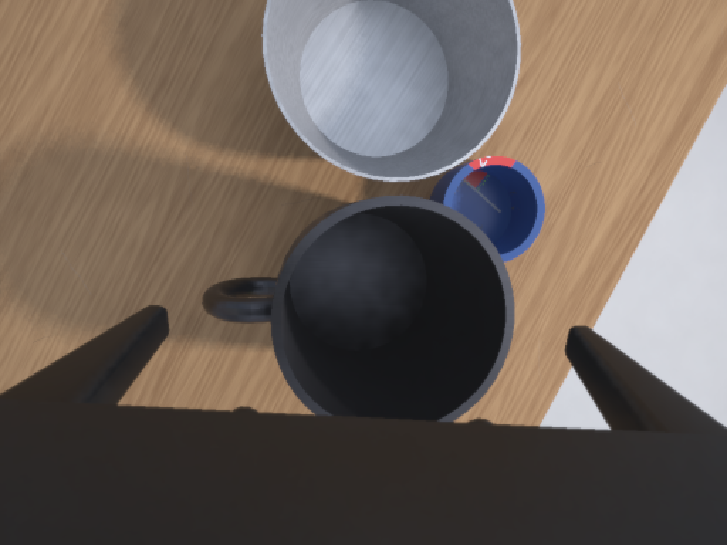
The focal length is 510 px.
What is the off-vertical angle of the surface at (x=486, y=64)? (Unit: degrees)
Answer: 16
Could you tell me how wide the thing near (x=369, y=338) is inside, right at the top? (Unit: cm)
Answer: 8.5
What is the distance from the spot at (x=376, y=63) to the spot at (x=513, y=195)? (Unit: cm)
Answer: 10.6
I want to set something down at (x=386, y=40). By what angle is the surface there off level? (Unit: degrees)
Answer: 0
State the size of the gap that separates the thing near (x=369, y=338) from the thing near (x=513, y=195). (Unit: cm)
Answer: 0.7
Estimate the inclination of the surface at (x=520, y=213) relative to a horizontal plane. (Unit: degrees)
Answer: 88
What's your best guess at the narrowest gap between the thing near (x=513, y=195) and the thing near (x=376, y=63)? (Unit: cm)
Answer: 1.1
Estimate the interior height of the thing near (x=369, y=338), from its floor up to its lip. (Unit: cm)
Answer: 10.2
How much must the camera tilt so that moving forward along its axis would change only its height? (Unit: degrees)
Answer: 11
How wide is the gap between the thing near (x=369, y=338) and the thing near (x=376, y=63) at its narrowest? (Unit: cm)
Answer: 0.9
